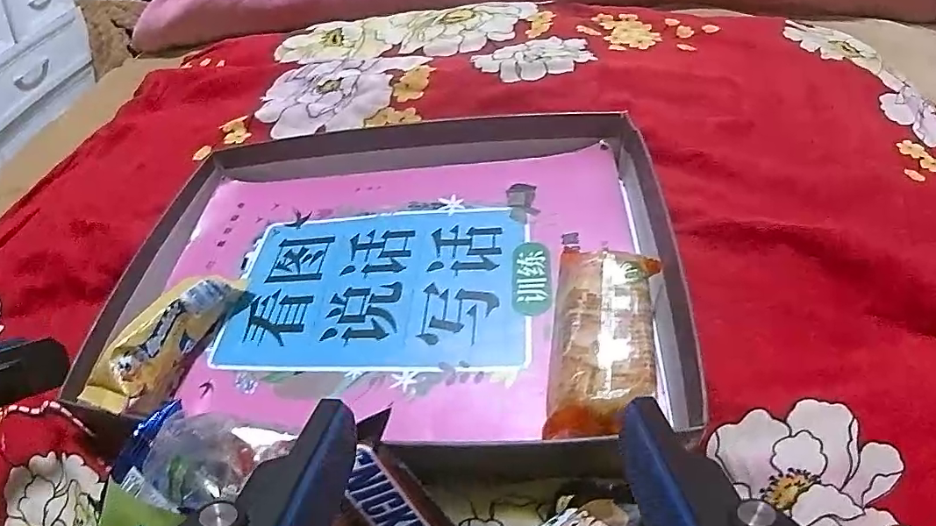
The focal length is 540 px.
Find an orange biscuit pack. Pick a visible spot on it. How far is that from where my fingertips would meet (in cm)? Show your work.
Where the fingertips would meet: pixel (495, 417), depth ≈ 12.9 cm
Orange biscuit pack: pixel (599, 336), depth ≈ 21.4 cm
Forward = object depth - fingertip depth = 21.4 - 12.9 = 8.5 cm
Right of the fingertips ≈ 4.3 cm
Down from the fingertips ≈ -0.9 cm
Straight-line distance = sqrt(forward^2 + right^2 + down^2) = sqrt(8.5^2 + 4.3^2 + (-0.9)^2) = 9.6 cm
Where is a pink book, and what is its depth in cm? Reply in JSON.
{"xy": [409, 216], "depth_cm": 32.4}
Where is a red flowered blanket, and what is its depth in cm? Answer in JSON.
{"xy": [849, 269], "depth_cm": 24.8}
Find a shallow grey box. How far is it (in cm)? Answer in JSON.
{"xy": [659, 233], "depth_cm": 26.6}
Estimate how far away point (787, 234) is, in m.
0.26
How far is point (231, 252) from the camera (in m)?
0.32
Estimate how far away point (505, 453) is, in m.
0.18
